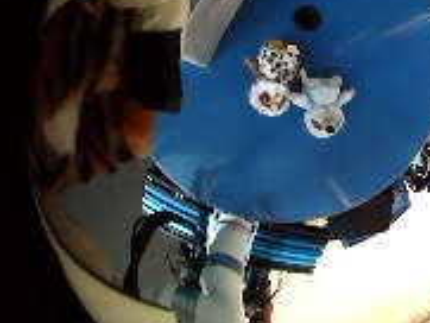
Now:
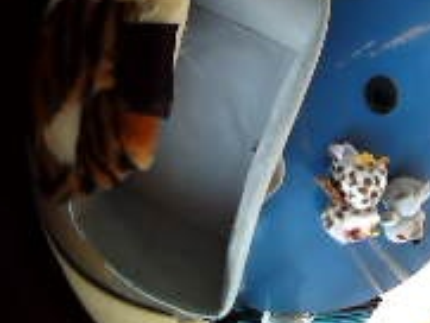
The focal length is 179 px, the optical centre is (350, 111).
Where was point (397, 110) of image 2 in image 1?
[321, 30]
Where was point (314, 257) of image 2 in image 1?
[247, 140]
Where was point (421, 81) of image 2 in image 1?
[347, 14]
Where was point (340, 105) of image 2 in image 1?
[274, 23]
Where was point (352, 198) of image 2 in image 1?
[264, 68]
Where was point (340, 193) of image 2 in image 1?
[258, 66]
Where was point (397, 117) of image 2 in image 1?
[321, 36]
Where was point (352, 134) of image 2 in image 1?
hidden
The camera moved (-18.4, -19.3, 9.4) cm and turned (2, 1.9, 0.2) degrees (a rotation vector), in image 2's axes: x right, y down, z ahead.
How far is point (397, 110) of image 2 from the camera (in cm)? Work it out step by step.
In image 1: (321, 30)
Lens distortion: too large to triangulate
Depth by eye ~ 35.0 cm
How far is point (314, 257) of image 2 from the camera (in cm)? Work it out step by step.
In image 1: (247, 140)
Lens distortion: too large to triangulate
Depth by eye ~ 27.3 cm
